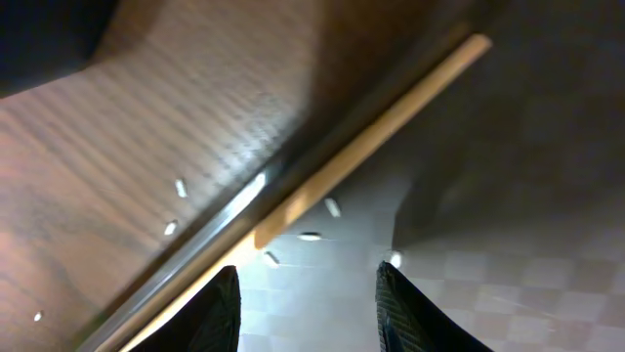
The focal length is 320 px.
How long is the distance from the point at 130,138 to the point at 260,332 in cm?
9.3

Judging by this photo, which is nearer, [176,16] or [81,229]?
[176,16]

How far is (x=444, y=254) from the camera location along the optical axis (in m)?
0.107

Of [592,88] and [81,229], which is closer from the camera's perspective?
[592,88]

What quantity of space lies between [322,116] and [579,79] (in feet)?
0.225

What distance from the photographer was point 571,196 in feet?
0.305

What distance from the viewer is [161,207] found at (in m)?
0.119

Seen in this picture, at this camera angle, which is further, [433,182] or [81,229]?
[81,229]

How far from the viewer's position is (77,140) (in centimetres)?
11.4

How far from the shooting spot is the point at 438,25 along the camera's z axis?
0.272 ft

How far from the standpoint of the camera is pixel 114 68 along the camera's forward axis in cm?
10.2

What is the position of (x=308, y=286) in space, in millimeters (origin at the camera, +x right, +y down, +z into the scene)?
(-1, 43, 121)

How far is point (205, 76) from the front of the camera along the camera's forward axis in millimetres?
99

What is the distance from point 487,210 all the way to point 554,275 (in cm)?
3.3

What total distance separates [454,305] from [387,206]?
0.154 feet

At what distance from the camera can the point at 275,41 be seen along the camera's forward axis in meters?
0.092

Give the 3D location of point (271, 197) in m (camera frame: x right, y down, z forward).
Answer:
(-0.013, 0.008, 0.109)

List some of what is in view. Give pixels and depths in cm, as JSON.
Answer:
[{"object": "chopstick", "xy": [361, 147], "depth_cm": 9.4}, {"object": "brown tray", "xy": [220, 108], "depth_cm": 10.2}]
